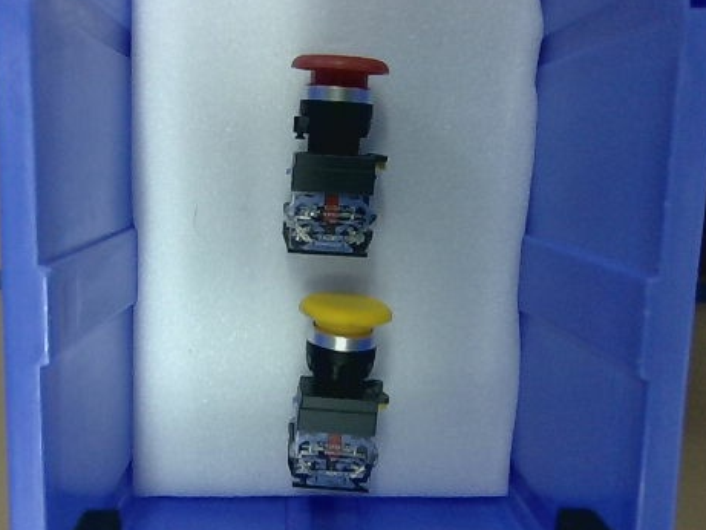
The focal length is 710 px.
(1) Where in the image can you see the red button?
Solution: <331, 150>
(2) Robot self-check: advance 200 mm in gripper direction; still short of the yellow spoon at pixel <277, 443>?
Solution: I'd need a view that shows the yellow spoon, and this one doesn't.
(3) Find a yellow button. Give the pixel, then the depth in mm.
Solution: <339, 388>, 289 mm
